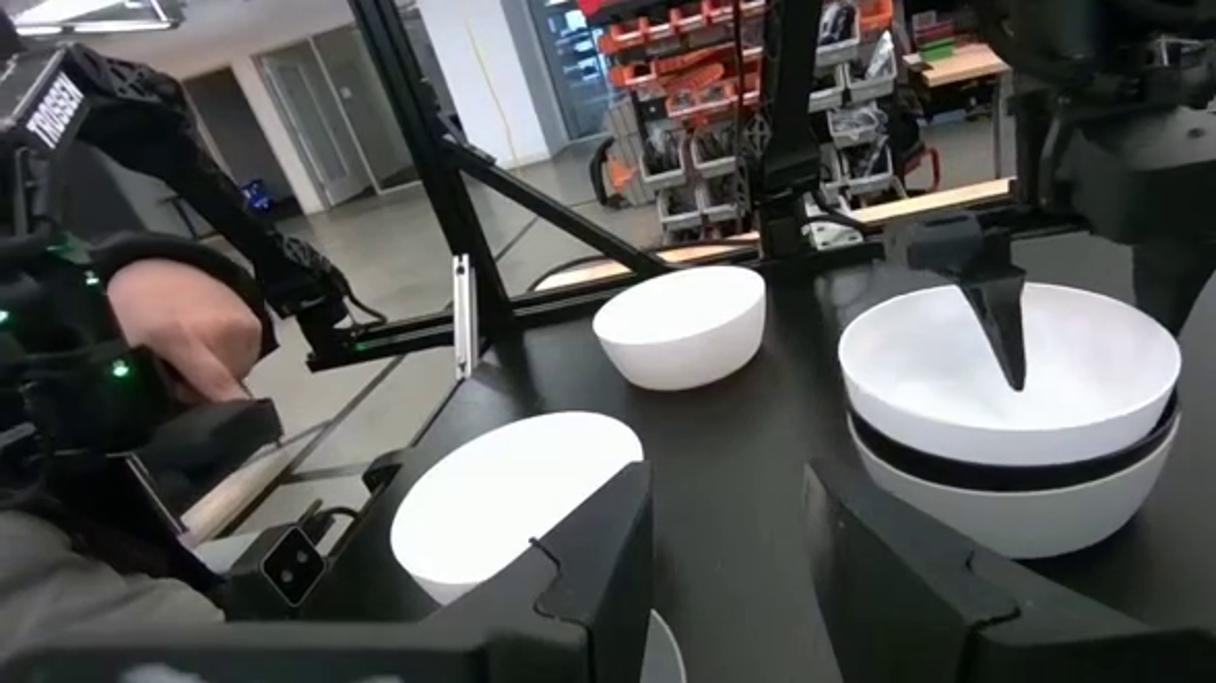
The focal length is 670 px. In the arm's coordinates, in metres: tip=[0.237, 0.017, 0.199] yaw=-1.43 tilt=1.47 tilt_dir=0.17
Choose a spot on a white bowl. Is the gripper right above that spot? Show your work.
White bowl: pixel (1074, 360)
Spot straight below the gripper: below the image
Gap right in the image ~ 0.178 m
Gap up in the image ~ 0.227 m
Image right, in the arm's axes = (cos(yaw), sin(yaw)) = (cos(-1.43), sin(-1.43)) = (0.140, -0.990)
Image up, in the arm's axes = (-sin(yaw), cos(yaw)) = (0.990, 0.140)
Move = gap right * image right + gap up * image up = 0.178 * (0.140, -0.990) + 0.227 * (0.990, 0.140) = (0.250, -0.144) m
Goal = tip + move = (0.237, 0.017) + (0.250, -0.144) = (0.487, -0.127) m
Length of the move = sqrt(0.250**2 + (-0.144)**2) = 0.289 m
Lined up (within 0.02 m)? 0.289 >= 0.02, so no
